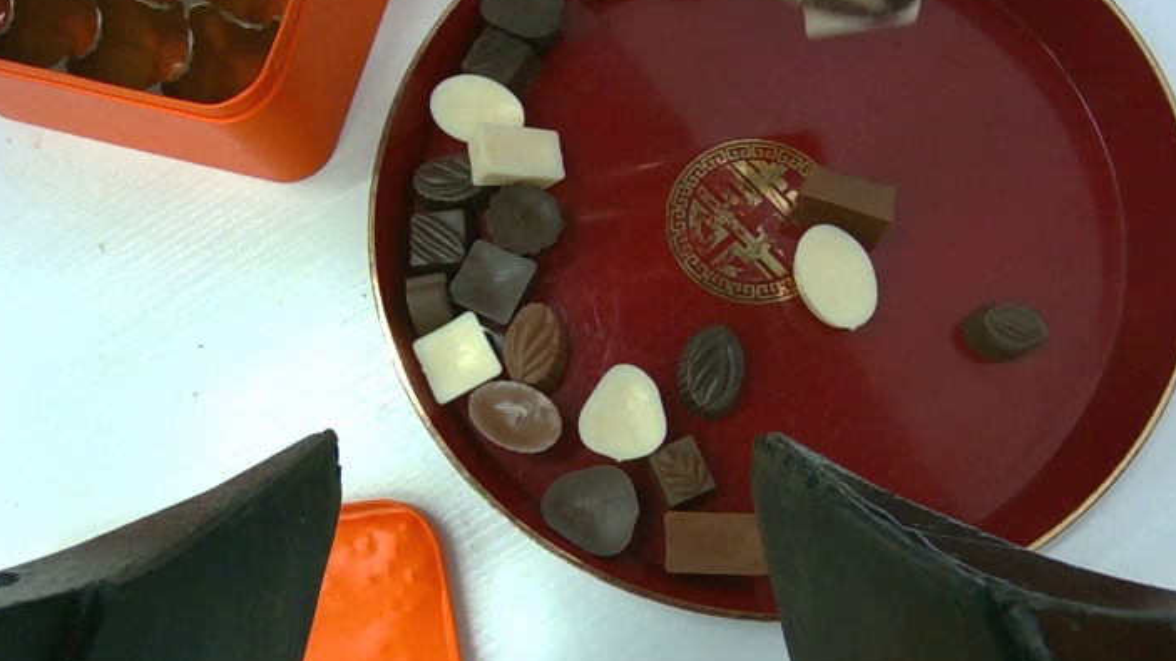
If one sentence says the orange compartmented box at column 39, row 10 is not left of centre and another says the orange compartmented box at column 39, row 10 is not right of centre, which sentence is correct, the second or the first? the second
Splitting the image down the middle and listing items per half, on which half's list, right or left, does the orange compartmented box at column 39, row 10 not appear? right
